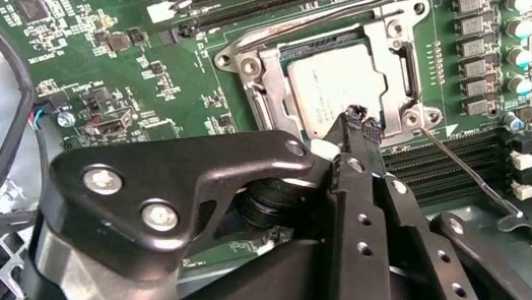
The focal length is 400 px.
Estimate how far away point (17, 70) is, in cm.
17.9
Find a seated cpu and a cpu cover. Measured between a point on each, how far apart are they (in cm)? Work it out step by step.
Seated cpu: at (335, 92), depth ≈ 19.4 cm
Cpu cover: at (401, 41), depth ≈ 18.9 cm
Offset across the image ≈ 3.9 cm
Depth offset = 19.4 - 18.9 = 0.5 cm
Distance = √(offset across the image² + depth offset²) = √(3.9² + 0.5²) = 3.9 cm
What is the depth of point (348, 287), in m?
0.07
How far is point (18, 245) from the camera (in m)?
0.24
